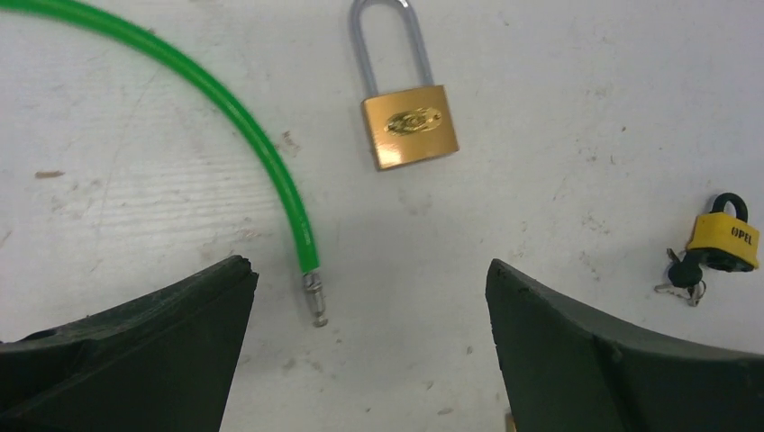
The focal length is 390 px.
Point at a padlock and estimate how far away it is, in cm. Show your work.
Position in the image: (723, 245)
Edges: (722, 270), (724, 193)
Size in pixels = √((724 - 722)² + (270 - 193)²) = 77 px
Real size ≈ 6.6 cm
Distance from the camera = focal length × real size / size in pixels = 390 × 6.6 / 77 = 33.4 cm
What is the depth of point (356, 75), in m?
0.252
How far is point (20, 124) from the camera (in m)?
0.200
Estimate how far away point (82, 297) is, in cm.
20.7
